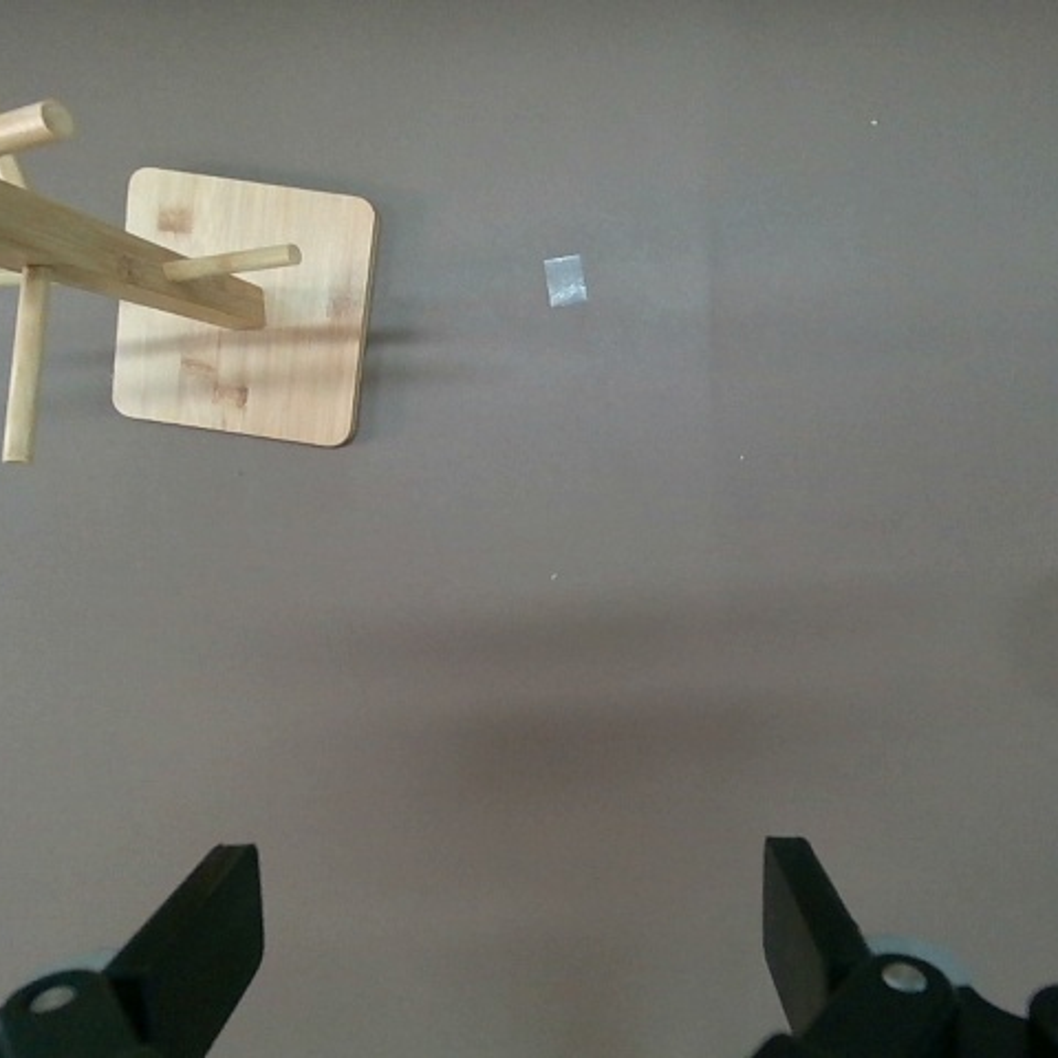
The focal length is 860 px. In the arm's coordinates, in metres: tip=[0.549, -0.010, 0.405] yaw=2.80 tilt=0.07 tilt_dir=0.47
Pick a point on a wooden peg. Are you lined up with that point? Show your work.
Wooden peg: at (42, 122)
Where the gripper would land: (585, 547)
Error right in the image ≈ -0.131 m
Error up in the image ≈ 0.165 m
Image right, in the arm's axes = (cos(yaw), sin(yaw)) = (cos(2.80), sin(2.80)) = (-0.942, 0.335)
Image up, in the arm's axes = (-sin(yaw), cos(yaw)) = (-0.335, -0.942)
Move = error right × image right + error up × image up = -0.131 × (-0.942, 0.335) + 0.165 × (-0.335, -0.942) = (0.068, -0.199) m
New position = tip + move = (0.549, -0.010) + (0.068, -0.199) = (0.617, -0.209) m
Distance to move = √(0.068² + (-0.199)²) = 0.210 m
Lined up (within 0.02 m)? 0.210 ≥ 0.02, so no
